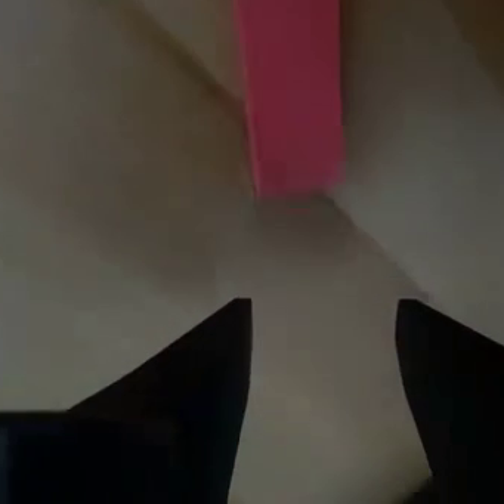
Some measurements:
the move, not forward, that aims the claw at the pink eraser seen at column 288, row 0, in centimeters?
left 1.0 / up 6.8
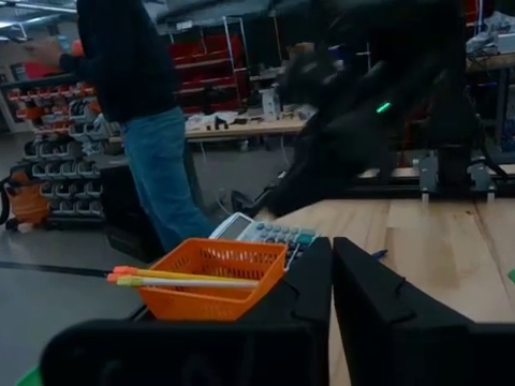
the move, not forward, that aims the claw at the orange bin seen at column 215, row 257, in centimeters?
left 13.2 / down 18.1
